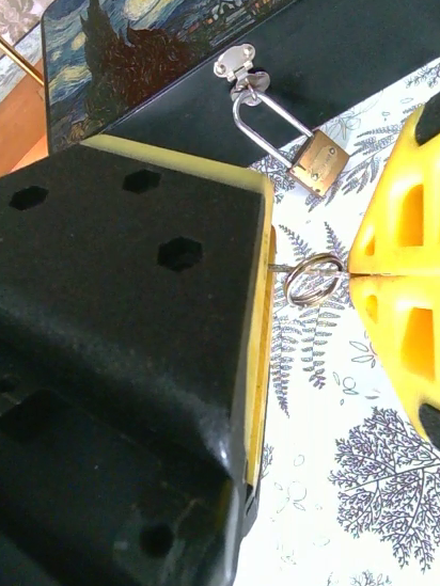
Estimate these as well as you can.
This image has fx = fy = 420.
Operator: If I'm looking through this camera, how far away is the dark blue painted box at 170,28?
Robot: Roughly 23.1 centimeters.
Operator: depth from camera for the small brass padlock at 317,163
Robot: Roughly 23.5 centimeters.
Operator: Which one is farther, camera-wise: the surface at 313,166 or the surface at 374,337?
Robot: The surface at 313,166.
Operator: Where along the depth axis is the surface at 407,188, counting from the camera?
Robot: Roughly 7.0 centimeters.
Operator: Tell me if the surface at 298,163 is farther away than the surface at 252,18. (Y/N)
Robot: Y.
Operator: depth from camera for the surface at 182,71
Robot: Roughly 21.3 centimeters.
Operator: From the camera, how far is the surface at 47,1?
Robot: Roughly 51.7 centimeters.
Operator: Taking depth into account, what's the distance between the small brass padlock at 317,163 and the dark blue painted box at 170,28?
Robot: Roughly 11.4 centimeters.
